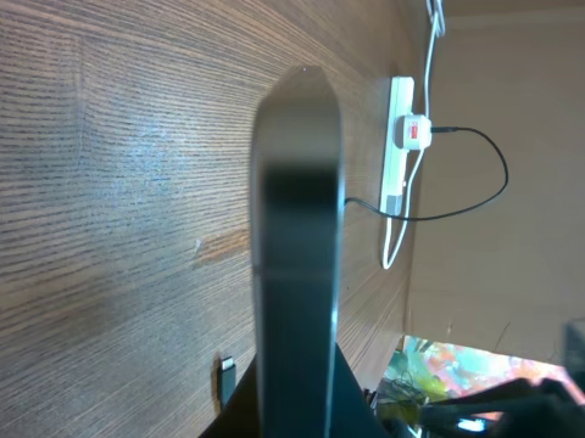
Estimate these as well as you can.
Report the point-to-point distance between the spot at (72,383) and the spot at (233,63). Use millimetres. Format: JSON Answer: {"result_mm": 177}
Which is nearer to the camera, would you say: the spot at (479,26) or the spot at (72,383)? Format: JSON Answer: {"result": "spot at (72,383)"}
Estimate, in the real 3D scene, the distance from the spot at (166,45) to the spot at (18,48). Use millimetres. Format: JSON Answer: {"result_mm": 66}
what is distance of the spot at (276,224) to the camera
Use millimetres. Format: JSON Answer: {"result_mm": 55}
Give the depth of the spot at (233,63) relative to the camera. Use millimetres. Format: JSON Answer: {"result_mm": 226}
Taking 300 millimetres as the threshold, is the spot at (177,208) beyond it from the camera? Format: JSON Answer: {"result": false}
